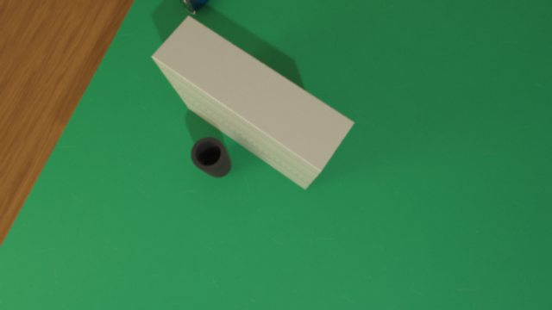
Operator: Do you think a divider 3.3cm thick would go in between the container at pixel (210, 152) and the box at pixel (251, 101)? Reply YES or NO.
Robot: NO
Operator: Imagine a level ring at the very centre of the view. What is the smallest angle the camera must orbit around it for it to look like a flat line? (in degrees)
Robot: 77
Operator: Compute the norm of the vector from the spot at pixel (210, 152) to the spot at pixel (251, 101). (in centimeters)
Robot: 11.3
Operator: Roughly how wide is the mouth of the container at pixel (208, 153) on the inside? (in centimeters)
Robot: 2.5
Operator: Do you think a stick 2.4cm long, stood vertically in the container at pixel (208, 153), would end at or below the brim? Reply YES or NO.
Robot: YES
